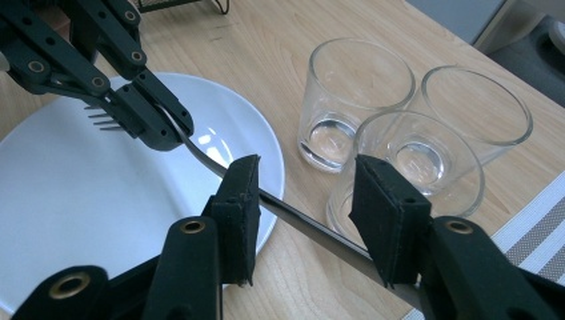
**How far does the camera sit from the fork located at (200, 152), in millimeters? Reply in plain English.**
The fork located at (200, 152) sits 166 mm from the camera.

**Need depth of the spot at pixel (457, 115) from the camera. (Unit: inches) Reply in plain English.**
The camera is separated from the spot at pixel (457, 115) by 9.1 in.

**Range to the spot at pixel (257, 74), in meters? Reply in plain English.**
The spot at pixel (257, 74) is at a depth of 0.307 m.

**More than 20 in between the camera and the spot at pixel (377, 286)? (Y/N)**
N

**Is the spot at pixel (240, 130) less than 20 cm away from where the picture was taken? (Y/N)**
N

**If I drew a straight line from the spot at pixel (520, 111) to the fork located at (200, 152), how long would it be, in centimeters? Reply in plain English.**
Straight-line distance, the spot at pixel (520, 111) to the fork located at (200, 152): 21.5 cm.

